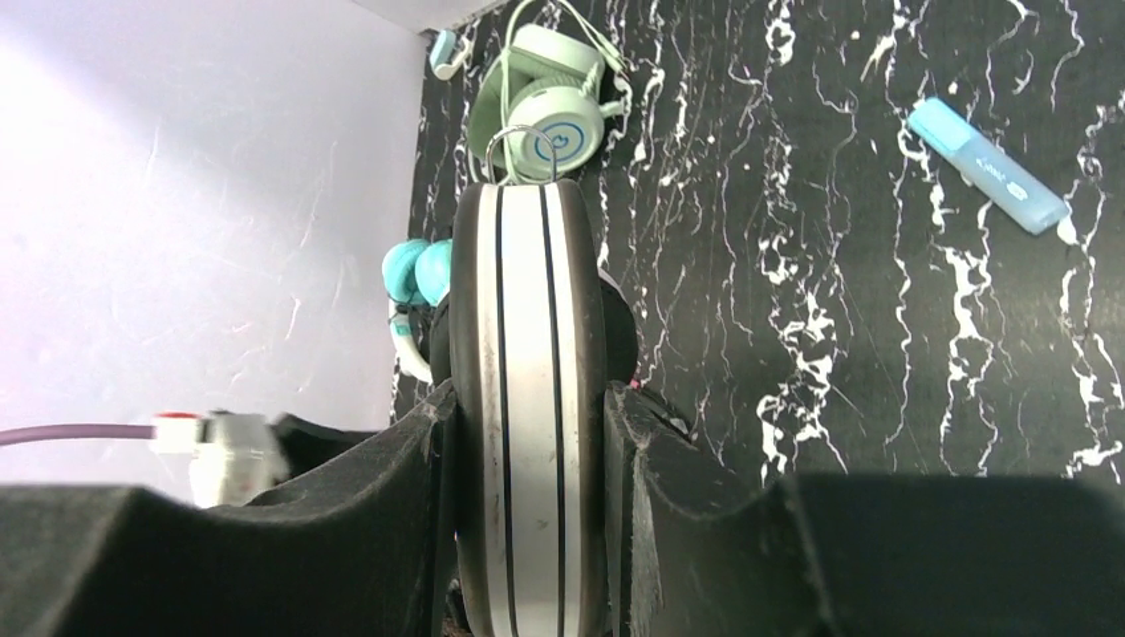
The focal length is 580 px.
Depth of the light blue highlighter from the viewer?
0.372 m

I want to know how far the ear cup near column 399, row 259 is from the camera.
0.739 m

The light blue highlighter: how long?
0.116 m

